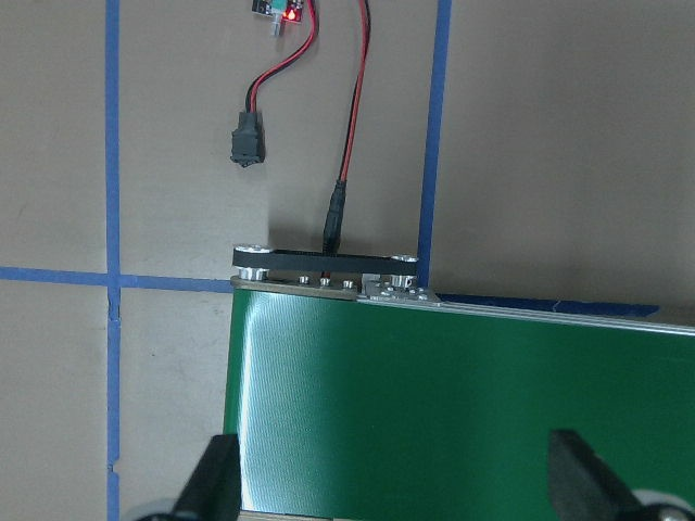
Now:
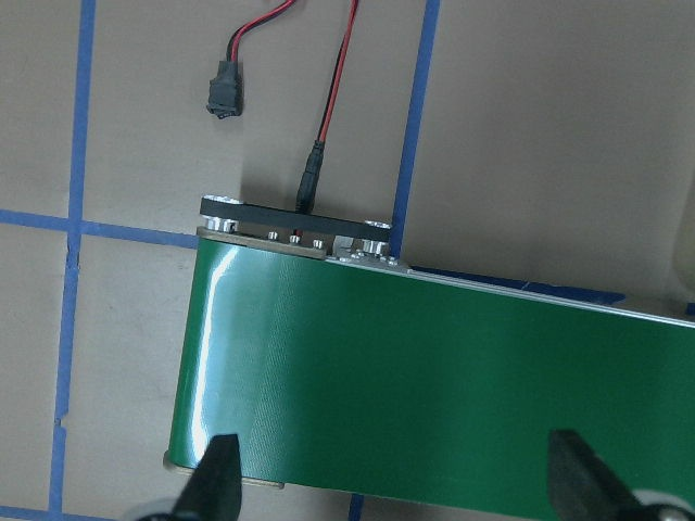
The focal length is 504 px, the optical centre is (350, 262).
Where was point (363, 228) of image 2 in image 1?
[390, 263]
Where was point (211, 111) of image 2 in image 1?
[235, 161]
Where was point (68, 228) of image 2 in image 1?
[108, 282]
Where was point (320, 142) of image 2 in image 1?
[342, 182]
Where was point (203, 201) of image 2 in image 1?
[235, 252]
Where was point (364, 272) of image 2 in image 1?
[394, 310]
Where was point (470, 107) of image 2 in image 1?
[486, 134]
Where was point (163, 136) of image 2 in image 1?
[191, 188]
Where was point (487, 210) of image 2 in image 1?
[510, 233]
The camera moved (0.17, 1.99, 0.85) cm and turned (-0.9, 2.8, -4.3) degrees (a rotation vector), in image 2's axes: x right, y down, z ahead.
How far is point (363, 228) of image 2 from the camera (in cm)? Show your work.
In image 1: (390, 263)
Lens distortion: small
Corrected for the turn = (390, 263) rotated by (0.9, -2.8, 4.3) degrees = (365, 257)
Disparity in y = 257 - 228 = 29 px
Pixels from centre = 257 - 262 = -5 px
Depth = (focal length * move down - pixels from centre * move ahead) / disparity = (504 * 1.99 - (-5) * 0.85) / 29 = (1002.96 - (-4.25)) / 29 = 1007.21 / 29 = 34.7 cm
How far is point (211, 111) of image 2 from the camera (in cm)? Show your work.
In image 1: (235, 161)
Lens distortion: small
Corrected for the turn = (235, 161) rotated by (0.9, -2.8, 4.3) degrees = (217, 142)
Disparity in y = 142 - 111 = 31 px
Pixels from centre = 142 - 262 = -120 px
Depth = (focal length * move down - pixels from centre * move ahead) / disparity = (504 * 1.99 - (-120) * 0.85) / 31 = (1002.96 - (-102)) / 31 = 1104.96 / 31 = 35.6 cm
